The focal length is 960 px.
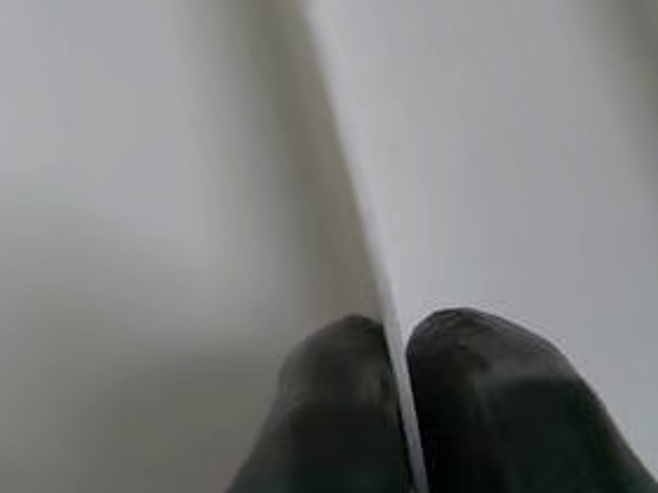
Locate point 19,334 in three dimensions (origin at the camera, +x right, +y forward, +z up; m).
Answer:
(-0.038, 0.117, -0.011)

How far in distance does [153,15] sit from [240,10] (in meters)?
0.012

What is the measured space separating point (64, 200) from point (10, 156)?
0.010m

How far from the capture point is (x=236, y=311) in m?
0.118

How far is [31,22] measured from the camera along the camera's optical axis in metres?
0.134

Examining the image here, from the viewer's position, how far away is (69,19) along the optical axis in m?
0.134

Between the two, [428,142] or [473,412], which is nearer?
[473,412]

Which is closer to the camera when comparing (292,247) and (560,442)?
(560,442)

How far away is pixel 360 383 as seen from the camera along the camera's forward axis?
77mm

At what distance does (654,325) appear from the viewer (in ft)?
0.396

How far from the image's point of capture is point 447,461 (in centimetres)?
7.6

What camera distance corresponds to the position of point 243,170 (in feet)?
0.406

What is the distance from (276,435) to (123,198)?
0.059 meters

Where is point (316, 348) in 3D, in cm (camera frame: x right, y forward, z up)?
(-0.1, 8.8, -1.0)

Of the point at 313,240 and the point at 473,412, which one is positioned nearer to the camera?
the point at 473,412

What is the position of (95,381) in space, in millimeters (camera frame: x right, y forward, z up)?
(-28, 114, -16)

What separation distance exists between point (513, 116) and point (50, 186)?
0.201 ft

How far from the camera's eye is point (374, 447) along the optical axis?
69 mm

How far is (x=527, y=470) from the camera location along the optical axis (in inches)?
2.56

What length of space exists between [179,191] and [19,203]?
0.021m
